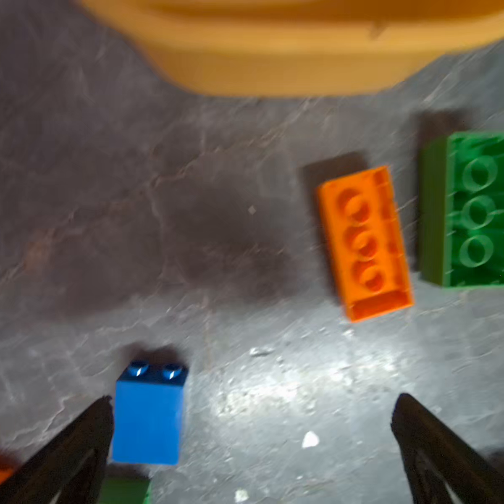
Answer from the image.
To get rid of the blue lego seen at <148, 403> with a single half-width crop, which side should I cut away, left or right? left
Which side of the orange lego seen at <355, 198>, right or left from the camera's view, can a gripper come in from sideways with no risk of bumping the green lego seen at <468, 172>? left
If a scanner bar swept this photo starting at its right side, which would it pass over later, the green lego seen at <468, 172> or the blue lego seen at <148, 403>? the blue lego
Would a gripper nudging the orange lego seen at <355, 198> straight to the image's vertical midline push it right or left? left
